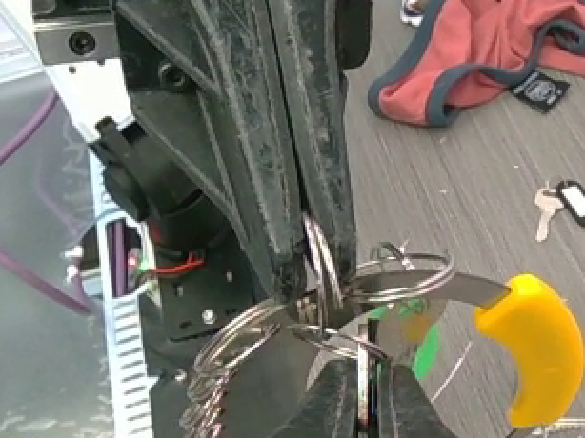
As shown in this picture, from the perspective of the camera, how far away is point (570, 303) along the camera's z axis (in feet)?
1.742

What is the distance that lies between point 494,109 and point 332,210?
56.7 centimetres

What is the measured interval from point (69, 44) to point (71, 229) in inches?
19.71

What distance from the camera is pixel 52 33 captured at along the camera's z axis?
181 mm

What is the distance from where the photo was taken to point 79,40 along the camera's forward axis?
7.31 inches

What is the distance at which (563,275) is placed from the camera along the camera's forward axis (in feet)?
1.790

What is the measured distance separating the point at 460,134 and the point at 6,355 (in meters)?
0.411

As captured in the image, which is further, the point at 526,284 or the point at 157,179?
the point at 157,179

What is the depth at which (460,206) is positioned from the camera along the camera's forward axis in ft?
1.974

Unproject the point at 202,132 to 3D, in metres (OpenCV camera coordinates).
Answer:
(-0.019, -0.019, 0.172)

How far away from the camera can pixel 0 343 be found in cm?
60.7

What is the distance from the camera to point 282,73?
0.419 feet

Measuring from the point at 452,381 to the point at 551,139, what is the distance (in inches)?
9.40

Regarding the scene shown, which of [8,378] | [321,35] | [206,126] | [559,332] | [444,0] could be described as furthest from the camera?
[444,0]

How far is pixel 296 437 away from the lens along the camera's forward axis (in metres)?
0.099

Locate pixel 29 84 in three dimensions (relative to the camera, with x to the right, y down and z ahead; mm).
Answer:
(-257, -131, 787)

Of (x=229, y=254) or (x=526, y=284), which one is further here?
(x=229, y=254)

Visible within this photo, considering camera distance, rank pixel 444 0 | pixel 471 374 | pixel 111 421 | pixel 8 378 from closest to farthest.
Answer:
1. pixel 471 374
2. pixel 111 421
3. pixel 8 378
4. pixel 444 0

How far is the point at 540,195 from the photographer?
0.592 m

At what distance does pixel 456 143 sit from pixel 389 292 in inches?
20.85

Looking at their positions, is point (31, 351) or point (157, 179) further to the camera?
point (31, 351)

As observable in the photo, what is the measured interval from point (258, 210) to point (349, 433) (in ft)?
0.134

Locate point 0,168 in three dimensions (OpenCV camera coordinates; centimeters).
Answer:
(-26.4, -4.4, 72.4)
